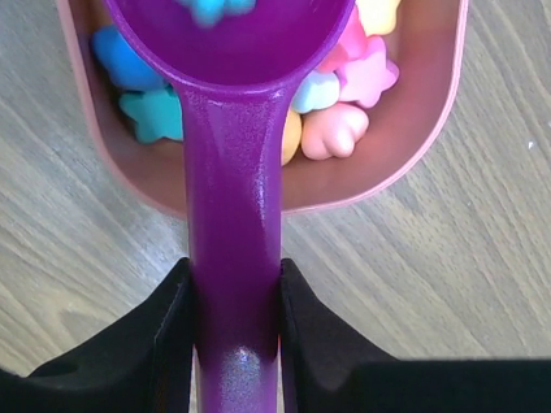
Give me the difference in range between the point at column 299, row 143 and the point at column 242, row 114, the first being farther. Use centimeters. Just the number. 5.9
I wonder if the point at column 394, row 39 is further away from the camera than the point at column 306, row 365. Yes or no? yes
Please determine how far apart the point at column 198, row 99 and the point at column 306, row 365 are. Use centimeters. Just the number. 6.8
Between the point at column 280, row 74 and the point at column 395, row 256, which is at greater depth? point at column 395, row 256
In the actual world, the point at column 280, row 74 is how far from the point at column 242, row 114? Use centimeters. Just the number. 1.3
Compute the depth of the point at column 198, row 99 in camera coordinates. Use centimeters. Just the number. 11.7
If you stretched a string from the point at column 394, row 39 straight to the point at column 299, row 143, how long would it be? Use centimeters. Just the number. 4.6
